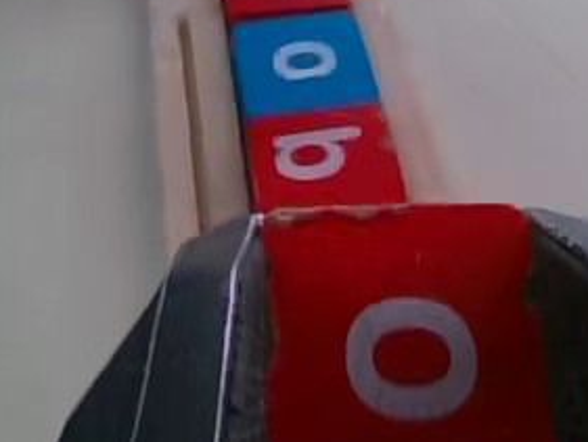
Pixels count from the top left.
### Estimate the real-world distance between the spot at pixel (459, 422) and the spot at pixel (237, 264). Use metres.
0.031 metres

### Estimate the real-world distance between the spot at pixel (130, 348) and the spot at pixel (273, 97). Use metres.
0.133 metres

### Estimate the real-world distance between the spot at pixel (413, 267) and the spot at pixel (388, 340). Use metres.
0.009 metres

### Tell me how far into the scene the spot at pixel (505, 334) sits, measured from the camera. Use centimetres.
9.2 centimetres

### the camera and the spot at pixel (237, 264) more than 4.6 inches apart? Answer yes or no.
No

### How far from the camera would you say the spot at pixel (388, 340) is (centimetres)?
9.4 centimetres

